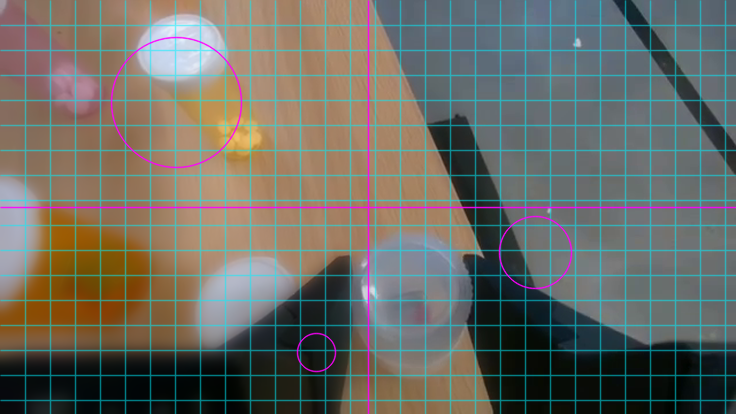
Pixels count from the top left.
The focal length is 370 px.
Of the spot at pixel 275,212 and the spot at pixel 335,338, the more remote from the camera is the spot at pixel 275,212.
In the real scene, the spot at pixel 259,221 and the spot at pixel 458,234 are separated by 86 mm, point to point.
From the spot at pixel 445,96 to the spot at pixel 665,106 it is 810 mm.
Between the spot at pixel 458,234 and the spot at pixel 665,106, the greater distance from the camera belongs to the spot at pixel 665,106.
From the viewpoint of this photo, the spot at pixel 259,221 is 162 mm away.
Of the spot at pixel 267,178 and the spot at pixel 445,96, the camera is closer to the spot at pixel 267,178.
